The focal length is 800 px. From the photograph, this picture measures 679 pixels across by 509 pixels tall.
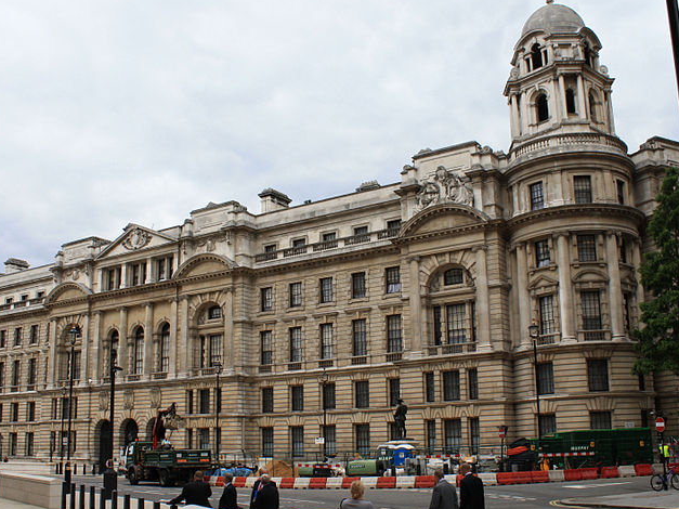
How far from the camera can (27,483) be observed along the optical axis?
27048mm

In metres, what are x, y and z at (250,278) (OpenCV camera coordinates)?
(-6.62, 1.82, 59.20)

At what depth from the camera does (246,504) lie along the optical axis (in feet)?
88.0

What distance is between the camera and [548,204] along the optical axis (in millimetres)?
46269

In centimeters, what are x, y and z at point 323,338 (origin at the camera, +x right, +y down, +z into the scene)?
(-114, 585, 5554)

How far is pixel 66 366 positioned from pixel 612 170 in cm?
4881

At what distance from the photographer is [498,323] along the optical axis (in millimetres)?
47004

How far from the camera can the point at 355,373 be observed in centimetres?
5297

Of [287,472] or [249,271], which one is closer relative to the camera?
[287,472]

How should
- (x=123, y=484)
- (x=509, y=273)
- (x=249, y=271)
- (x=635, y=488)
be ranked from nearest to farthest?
(x=635, y=488) → (x=123, y=484) → (x=509, y=273) → (x=249, y=271)

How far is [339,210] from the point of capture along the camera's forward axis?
2243 inches

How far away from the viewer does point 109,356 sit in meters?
66.2

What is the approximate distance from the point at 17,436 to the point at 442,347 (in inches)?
1797

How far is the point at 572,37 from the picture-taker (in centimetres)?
5040

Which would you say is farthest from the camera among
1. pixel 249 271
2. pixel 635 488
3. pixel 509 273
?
pixel 249 271

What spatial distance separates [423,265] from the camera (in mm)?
50207

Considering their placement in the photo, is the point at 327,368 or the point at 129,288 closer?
the point at 327,368

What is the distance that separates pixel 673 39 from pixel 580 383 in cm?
3449

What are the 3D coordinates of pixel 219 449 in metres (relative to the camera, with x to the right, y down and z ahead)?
(-8.50, 13.82, 56.19)

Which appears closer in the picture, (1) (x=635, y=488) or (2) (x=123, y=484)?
(1) (x=635, y=488)

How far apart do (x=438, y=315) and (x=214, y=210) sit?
2091 centimetres

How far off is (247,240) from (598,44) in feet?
92.0

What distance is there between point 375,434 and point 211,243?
19.7 m
